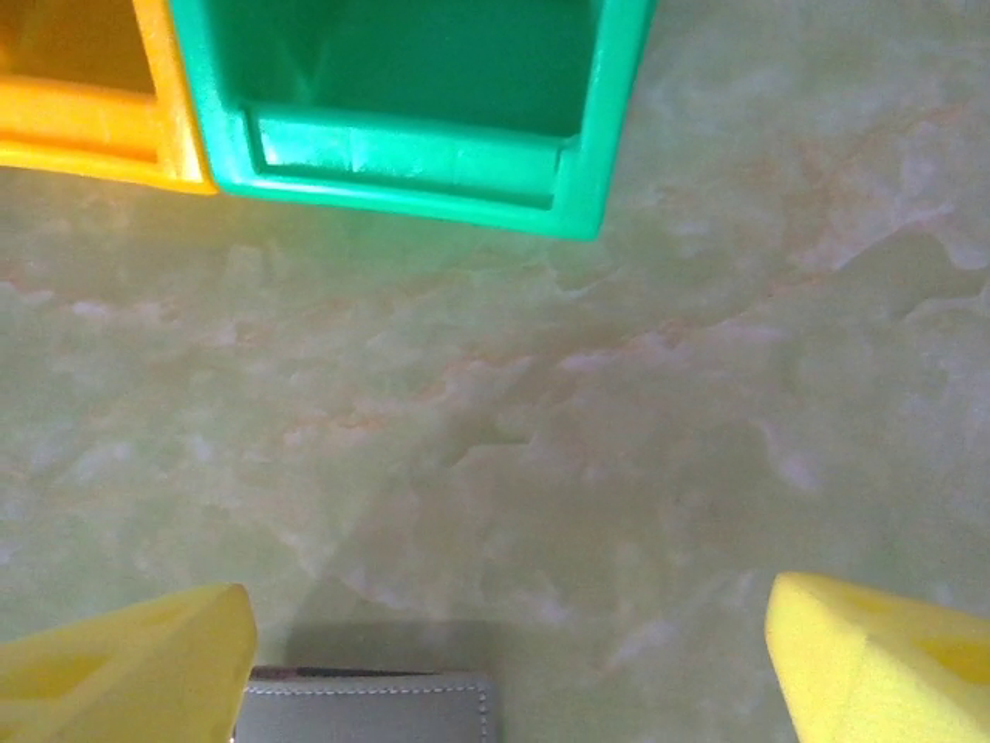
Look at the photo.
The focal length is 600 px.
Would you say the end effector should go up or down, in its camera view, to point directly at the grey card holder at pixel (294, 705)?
down
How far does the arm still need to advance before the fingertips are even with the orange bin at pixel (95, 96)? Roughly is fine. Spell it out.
thirteen centimetres
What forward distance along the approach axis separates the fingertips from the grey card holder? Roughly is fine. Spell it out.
six centimetres
